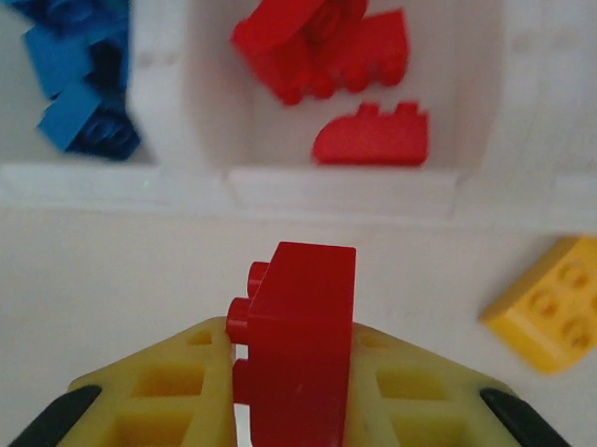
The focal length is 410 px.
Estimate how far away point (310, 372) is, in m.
0.08
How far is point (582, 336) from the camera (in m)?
0.16
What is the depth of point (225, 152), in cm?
17.9
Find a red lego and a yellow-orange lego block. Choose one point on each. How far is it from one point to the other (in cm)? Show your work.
Red lego: at (294, 323), depth ≈ 7.8 cm
Yellow-orange lego block: at (562, 306), depth ≈ 16.4 cm
Offset across the image ≈ 11.2 cm
Depth offset = 16.4 − 7.8 = 8.6 cm
Total distance = √(offset across the image² + depth offset²) = √(11.2² + 8.6²) = 14.1 cm
